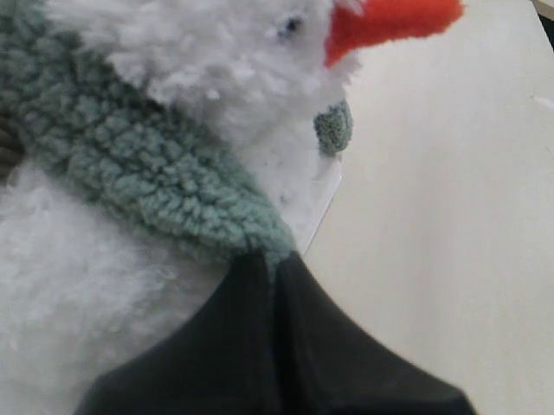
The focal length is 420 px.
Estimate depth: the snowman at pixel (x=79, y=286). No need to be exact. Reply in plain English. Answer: Its depth is about 102mm.
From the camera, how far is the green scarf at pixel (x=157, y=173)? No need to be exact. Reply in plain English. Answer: 103mm, roughly.
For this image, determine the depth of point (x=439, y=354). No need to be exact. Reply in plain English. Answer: About 217mm from the camera.
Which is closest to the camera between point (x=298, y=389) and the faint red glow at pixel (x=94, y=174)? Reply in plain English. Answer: I can't see the faint red glow here.
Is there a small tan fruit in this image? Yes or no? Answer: No.
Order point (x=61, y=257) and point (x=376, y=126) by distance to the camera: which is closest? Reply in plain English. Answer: It's point (x=61, y=257).
